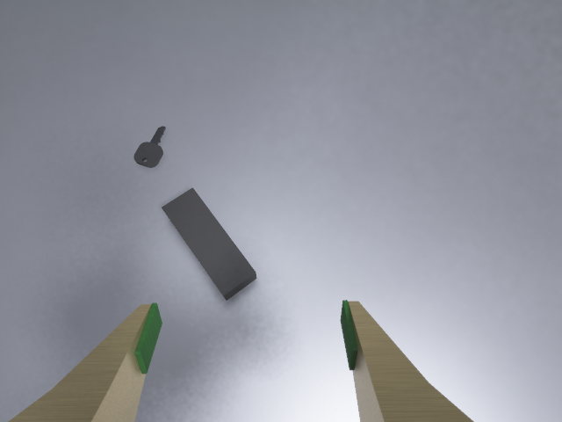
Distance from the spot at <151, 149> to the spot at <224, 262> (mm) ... 122
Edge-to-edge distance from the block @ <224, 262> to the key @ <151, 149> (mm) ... 45
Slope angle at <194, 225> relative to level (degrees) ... 0
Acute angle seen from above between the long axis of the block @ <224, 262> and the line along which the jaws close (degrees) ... 53
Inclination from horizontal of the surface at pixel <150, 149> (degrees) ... 0
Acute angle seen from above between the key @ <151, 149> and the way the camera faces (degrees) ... 15
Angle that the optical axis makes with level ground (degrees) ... 68
